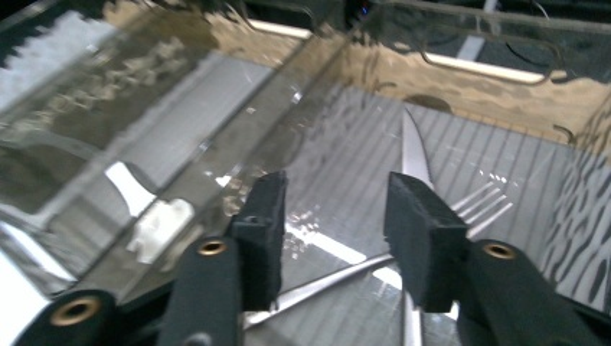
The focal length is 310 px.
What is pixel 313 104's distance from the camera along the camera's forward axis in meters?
0.204

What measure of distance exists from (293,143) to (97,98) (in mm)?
187

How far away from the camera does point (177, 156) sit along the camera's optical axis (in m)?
0.275

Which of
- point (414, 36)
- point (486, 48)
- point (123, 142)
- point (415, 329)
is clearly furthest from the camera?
point (123, 142)

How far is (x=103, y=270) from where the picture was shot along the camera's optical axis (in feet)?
0.476

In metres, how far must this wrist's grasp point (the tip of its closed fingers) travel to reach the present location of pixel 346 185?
0.118

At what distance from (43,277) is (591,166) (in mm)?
363

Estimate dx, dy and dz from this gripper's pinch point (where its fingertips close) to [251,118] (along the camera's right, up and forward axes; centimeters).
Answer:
(-4.2, 4.0, 8.1)

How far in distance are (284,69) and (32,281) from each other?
9.44 inches

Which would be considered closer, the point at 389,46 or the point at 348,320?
the point at 348,320

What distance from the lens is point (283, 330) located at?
18.0 cm

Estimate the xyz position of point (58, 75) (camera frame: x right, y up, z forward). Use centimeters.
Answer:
(-19.0, 7.5, 23.9)

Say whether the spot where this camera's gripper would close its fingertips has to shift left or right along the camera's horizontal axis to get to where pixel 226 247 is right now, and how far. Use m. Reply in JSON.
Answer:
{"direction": "left", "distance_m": 0.026}

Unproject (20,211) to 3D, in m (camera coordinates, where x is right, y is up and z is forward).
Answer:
(-0.249, -0.033, 0.272)

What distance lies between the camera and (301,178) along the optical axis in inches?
8.80

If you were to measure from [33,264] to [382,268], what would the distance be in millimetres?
260

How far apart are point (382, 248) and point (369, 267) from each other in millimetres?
16

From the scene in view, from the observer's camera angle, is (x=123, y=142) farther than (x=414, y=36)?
Yes

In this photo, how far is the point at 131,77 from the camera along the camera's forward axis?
282mm

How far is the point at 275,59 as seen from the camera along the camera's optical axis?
12.64 inches

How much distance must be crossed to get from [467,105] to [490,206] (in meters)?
0.088

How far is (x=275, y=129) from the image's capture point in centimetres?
17.7

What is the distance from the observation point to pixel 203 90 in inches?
12.72

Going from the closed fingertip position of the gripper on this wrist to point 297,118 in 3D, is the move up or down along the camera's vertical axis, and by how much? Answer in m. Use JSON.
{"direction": "up", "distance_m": 0.040}

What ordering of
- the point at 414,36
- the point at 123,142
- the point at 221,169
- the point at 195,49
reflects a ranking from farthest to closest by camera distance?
the point at 195,49 > the point at 123,142 > the point at 414,36 > the point at 221,169

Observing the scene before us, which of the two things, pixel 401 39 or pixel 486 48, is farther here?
pixel 401 39

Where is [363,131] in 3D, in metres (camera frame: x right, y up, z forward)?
(0.048, 0.033, 0.255)
